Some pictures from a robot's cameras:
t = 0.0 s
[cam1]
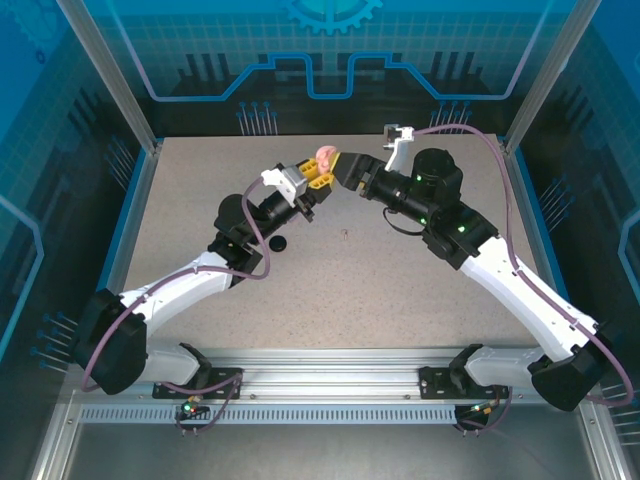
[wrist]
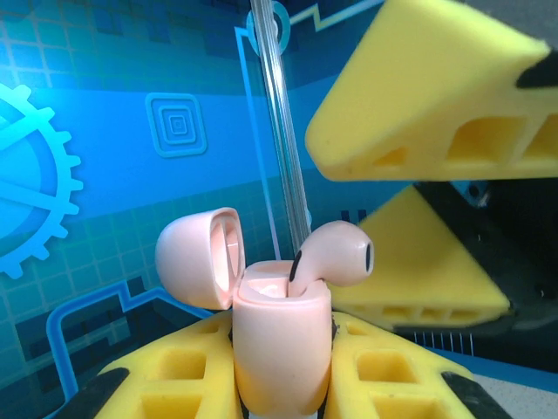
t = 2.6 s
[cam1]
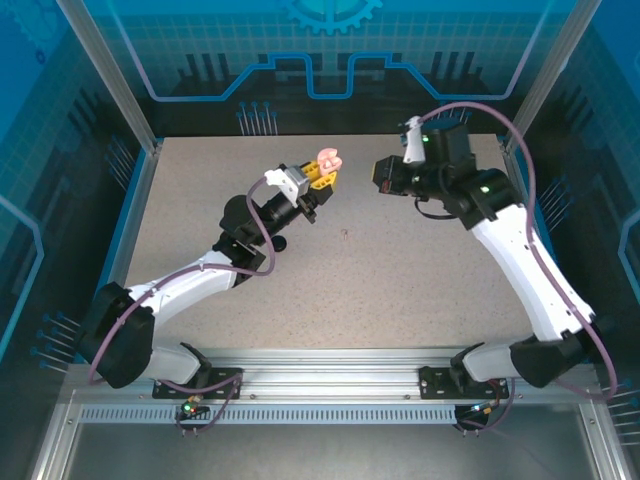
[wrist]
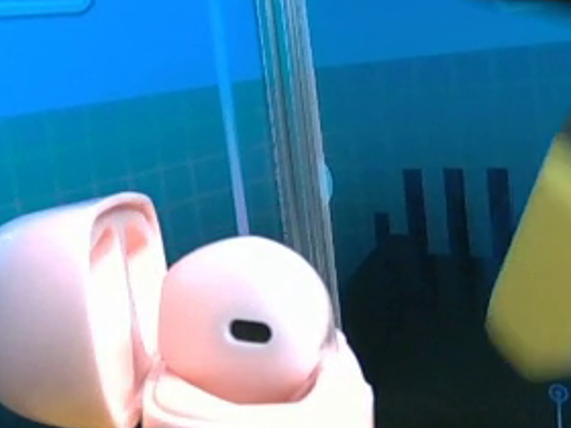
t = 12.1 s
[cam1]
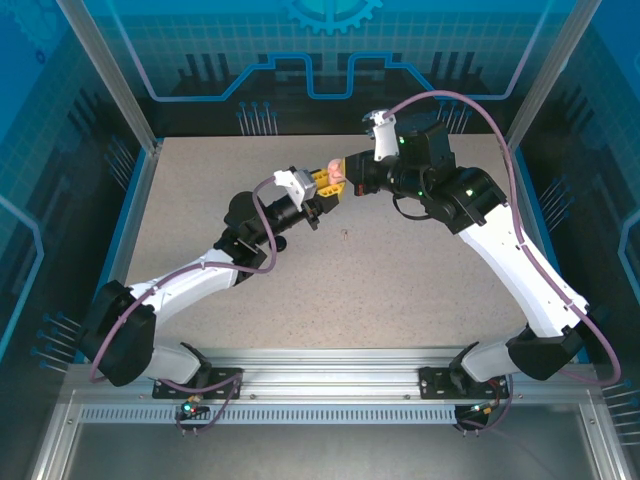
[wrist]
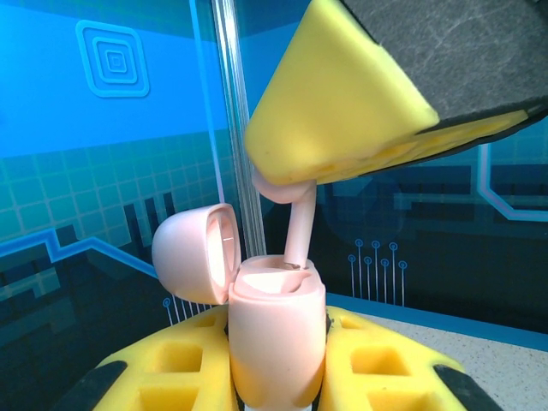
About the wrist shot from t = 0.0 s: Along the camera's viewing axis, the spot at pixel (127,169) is 55.5cm out.
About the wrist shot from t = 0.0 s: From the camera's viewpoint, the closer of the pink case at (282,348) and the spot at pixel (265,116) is the pink case at (282,348).
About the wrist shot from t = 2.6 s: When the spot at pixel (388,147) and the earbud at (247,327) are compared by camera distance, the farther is the spot at pixel (388,147).
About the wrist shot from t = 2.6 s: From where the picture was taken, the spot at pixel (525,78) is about 69.0cm away.
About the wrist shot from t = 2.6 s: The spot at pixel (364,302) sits 84.6cm from the camera.
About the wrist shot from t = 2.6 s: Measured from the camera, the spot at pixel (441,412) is 81.9cm away.
